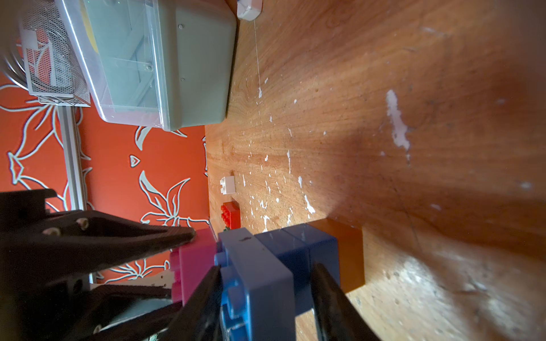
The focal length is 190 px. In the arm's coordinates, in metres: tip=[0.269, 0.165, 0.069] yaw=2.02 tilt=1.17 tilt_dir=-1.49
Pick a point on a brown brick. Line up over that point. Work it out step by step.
Brown brick: at (350, 253)
Spot straight below the gripper: (325, 257)
Gap right in the image ≈ 0.004 m
Gap up in the image ≈ 0.000 m
Image right, in the arm's axes = (cos(yaw), sin(yaw)) = (cos(2.02), sin(2.02)) = (-0.434, 0.901)
Image up, in the arm's axes = (-sin(yaw), cos(yaw)) = (-0.901, -0.434)
Move = gap right × image right + gap up × image up = 0.004 × (-0.434, 0.901) + 0.000 × (-0.901, -0.434) = (-0.002, 0.004) m
Goal = tip + move = (0.269, 0.165) + (-0.002, 0.004) = (0.267, 0.169) m
Distance to move = √((-0.002)² + 0.004²) = 0.004 m
Lined up before the move (within 0.02 m)? 0.004 < 0.02, so yes
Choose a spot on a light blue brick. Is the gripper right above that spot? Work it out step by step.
Light blue brick: at (257, 289)
Spot straight below the gripper: (325, 257)
Gap right in the image ≈ 0.021 m (as if seen from straight overhead; perspective puts the point's pixel left of the landing spot)
Gap up in the image ≈ 0.012 m (as if seen from straight overhead; perspective puts the point's pixel below the landing spot)
Image right, in the arm's axes = (cos(yaw), sin(yaw)) = (cos(2.02), sin(2.02)) = (-0.434, 0.901)
Image up, in the arm's axes = (-sin(yaw), cos(yaw)) = (-0.901, -0.434)
Move = gap right × image right + gap up × image up = 0.021 × (-0.434, 0.901) + 0.012 × (-0.901, -0.434) = (-0.020, 0.014) m
Goal = tip + move = (0.269, 0.165) + (-0.020, 0.014) = (0.249, 0.179) m
Distance to move = √((-0.020)² + 0.014²) = 0.024 m
Lined up (within 0.02 m)? 0.024 ≥ 0.02, so no
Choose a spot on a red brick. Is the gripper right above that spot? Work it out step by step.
Red brick: at (231, 214)
Spot straight below the gripper: (325, 257)
Gap right in the image ≈ -0.259 m
Gap up in the image ≈ -0.065 m (as if seen from straight overhead; perspective puts the point's pixel above the landing spot)
Image right, in the arm's axes = (cos(yaw), sin(yaw)) = (cos(2.02), sin(2.02)) = (-0.434, 0.901)
Image up, in the arm's axes = (-sin(yaw), cos(yaw)) = (-0.901, -0.434)
Move = gap right × image right + gap up × image up = -0.259 × (-0.434, 0.901) + (-0.065) × (-0.901, -0.434) = (0.171, -0.205) m
Goal = tip + move = (0.269, 0.165) + (0.171, -0.205) = (0.440, -0.040) m
Distance to move = √(0.171² + (-0.205)²) = 0.267 m
Lined up (within 0.02 m)? 0.267 ≥ 0.02, so no
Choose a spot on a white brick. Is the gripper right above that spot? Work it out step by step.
White brick: at (227, 185)
Spot straight below the gripper: (325, 257)
Gap right in the image ≈ -0.288 m
Gap up in the image ≈ -0.019 m (as if seen from straight overhead; perspective puts the point's pixel above the landing spot)
Image right, in the arm's axes = (cos(yaw), sin(yaw)) = (cos(2.02), sin(2.02)) = (-0.434, 0.901)
Image up, in the arm's axes = (-sin(yaw), cos(yaw)) = (-0.901, -0.434)
Move = gap right × image right + gap up × image up = -0.288 × (-0.434, 0.901) + (-0.019) × (-0.901, -0.434) = (0.142, -0.251) m
Goal = tip + move = (0.269, 0.165) + (0.142, -0.251) = (0.411, -0.086) m
Distance to move = √(0.142² + (-0.251)²) = 0.288 m
Lined up (within 0.02 m)? 0.288 ≥ 0.02, so no
